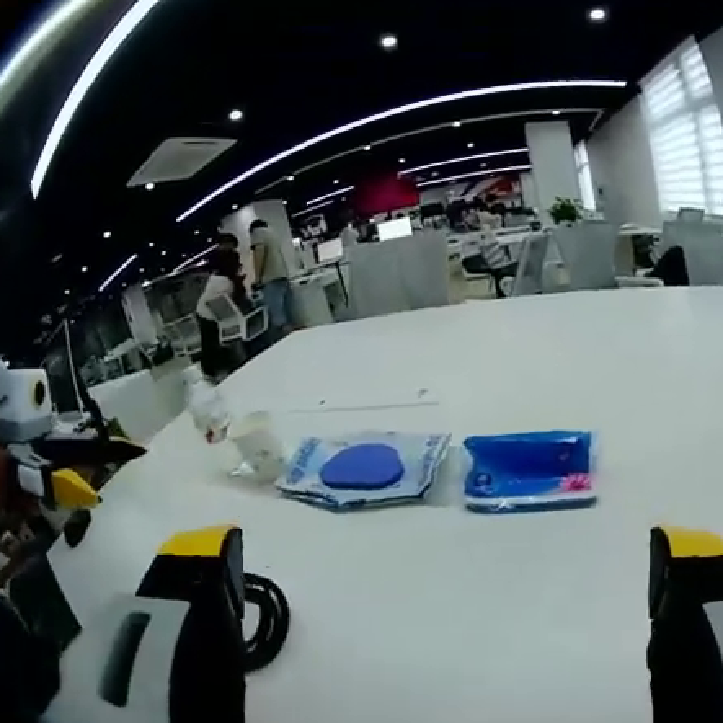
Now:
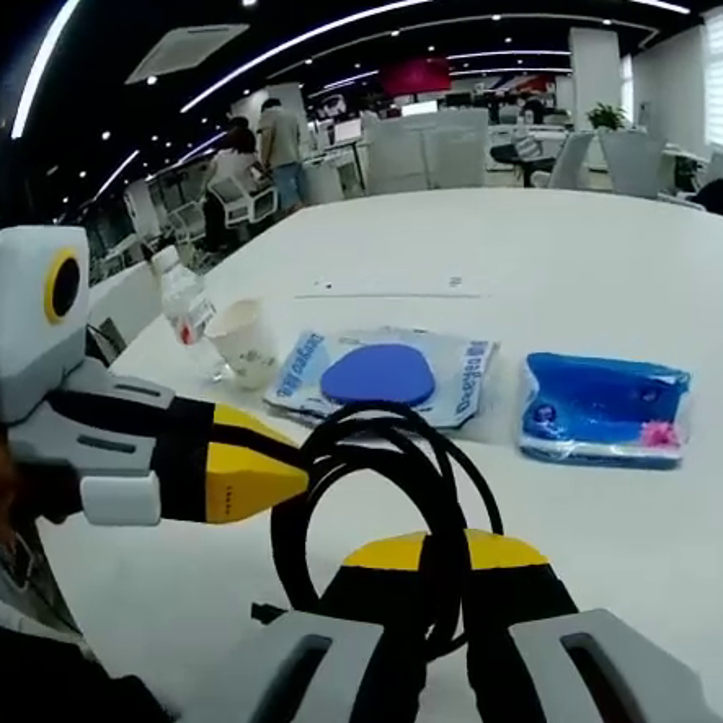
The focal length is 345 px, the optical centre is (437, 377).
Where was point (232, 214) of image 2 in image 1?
[226, 332]
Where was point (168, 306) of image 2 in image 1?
[196, 412]
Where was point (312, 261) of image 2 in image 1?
[306, 381]
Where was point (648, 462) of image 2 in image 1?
[567, 504]
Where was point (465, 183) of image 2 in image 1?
[435, 302]
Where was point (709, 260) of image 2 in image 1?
[644, 333]
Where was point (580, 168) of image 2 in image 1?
[543, 267]
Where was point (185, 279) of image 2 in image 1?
[208, 392]
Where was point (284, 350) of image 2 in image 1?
[290, 451]
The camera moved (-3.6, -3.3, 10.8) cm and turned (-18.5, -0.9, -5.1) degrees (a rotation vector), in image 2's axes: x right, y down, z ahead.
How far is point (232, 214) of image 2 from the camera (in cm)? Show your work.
Same point in image 1: (226, 332)
Lens distortion: too large to triangulate
Estimated depth ≈ 273.4 cm
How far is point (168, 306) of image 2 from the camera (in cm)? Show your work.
Same point in image 1: (196, 412)
Lens distortion: too large to triangulate
Estimated depth ≈ 30.0 cm
